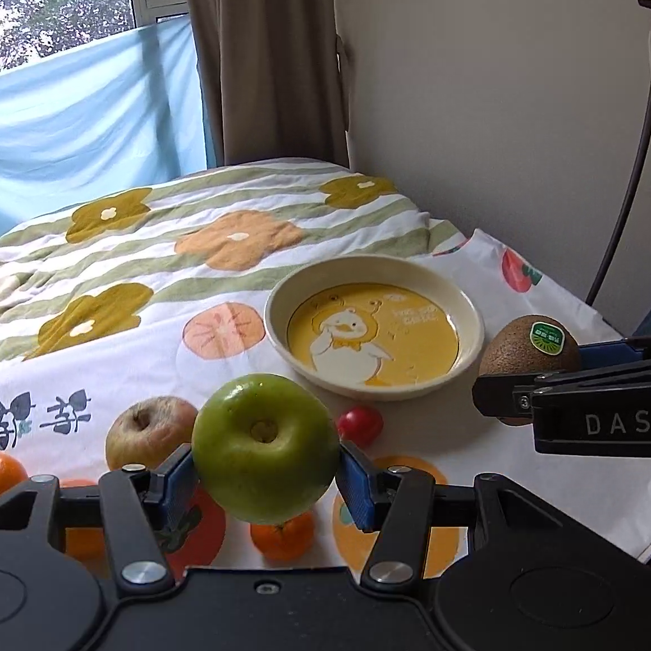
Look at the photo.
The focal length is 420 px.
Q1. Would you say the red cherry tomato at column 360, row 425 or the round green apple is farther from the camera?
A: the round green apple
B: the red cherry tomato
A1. B

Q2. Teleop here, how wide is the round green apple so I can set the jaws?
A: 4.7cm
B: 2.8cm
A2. A

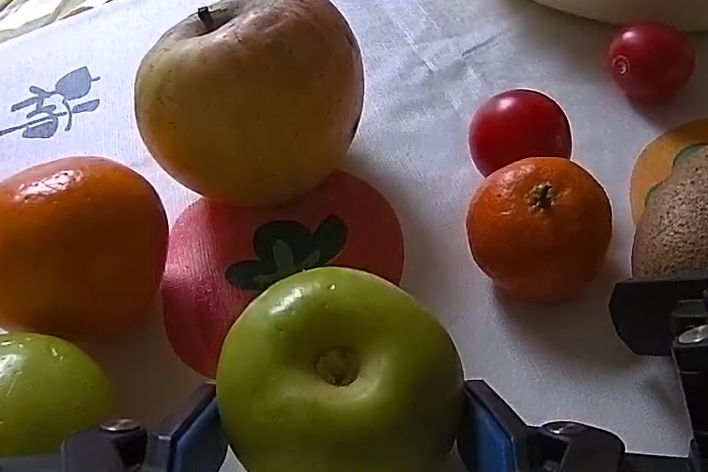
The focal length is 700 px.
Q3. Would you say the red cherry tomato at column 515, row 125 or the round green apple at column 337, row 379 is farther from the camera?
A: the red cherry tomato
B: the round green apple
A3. A

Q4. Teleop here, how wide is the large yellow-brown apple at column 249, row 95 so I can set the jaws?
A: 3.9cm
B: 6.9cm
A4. B

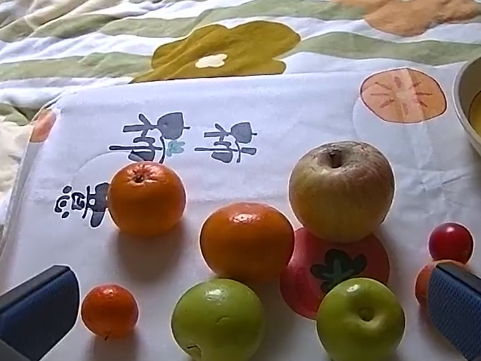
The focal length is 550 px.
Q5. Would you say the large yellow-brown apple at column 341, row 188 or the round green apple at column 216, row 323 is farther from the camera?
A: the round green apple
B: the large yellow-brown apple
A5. B

